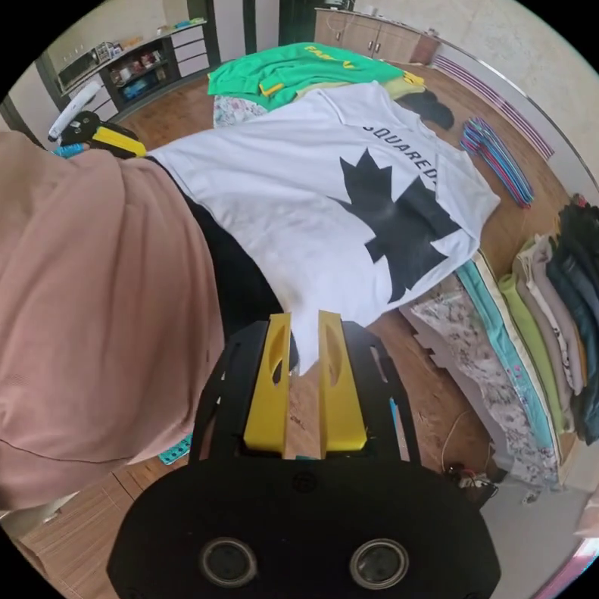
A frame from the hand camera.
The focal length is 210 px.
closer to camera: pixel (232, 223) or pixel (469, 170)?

pixel (232, 223)

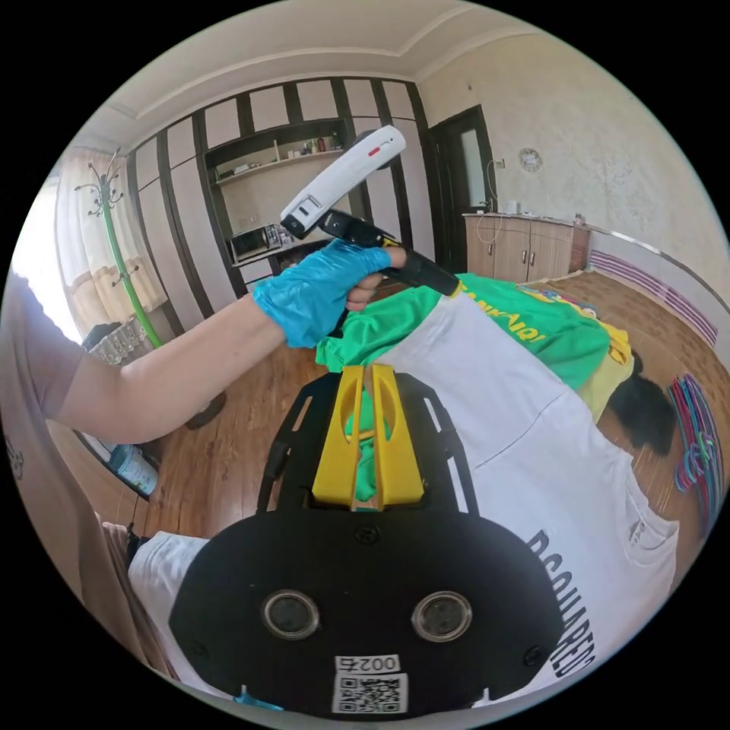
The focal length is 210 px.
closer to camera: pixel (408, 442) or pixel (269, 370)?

pixel (408, 442)

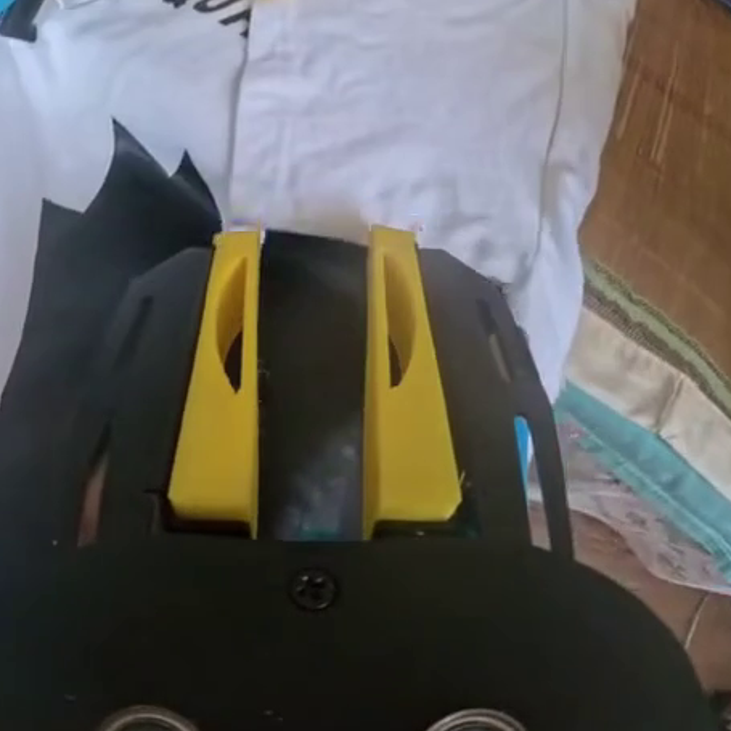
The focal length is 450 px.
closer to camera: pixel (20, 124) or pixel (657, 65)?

pixel (20, 124)

